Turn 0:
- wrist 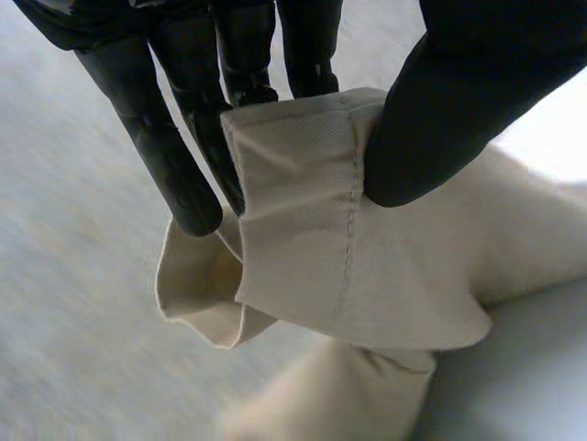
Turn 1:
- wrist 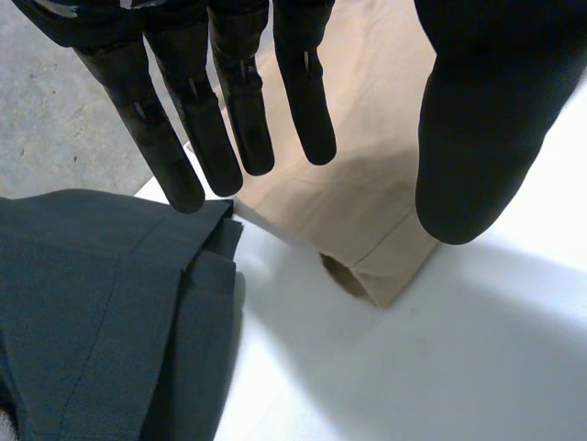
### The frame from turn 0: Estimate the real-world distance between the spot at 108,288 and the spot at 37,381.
6.4 inches

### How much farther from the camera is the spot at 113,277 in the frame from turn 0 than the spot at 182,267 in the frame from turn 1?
14.9 inches

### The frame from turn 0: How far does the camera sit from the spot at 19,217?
21.3 inches

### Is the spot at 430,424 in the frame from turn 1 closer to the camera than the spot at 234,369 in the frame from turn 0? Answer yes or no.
yes

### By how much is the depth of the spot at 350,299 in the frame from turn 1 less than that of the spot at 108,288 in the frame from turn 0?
16.1 inches

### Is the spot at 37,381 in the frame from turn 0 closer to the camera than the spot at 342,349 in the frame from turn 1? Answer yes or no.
no

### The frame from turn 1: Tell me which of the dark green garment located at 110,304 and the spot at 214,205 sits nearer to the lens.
the dark green garment located at 110,304

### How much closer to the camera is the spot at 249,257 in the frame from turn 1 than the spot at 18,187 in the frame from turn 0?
12.9 inches

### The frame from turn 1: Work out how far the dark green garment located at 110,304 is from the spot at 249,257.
3.2 inches

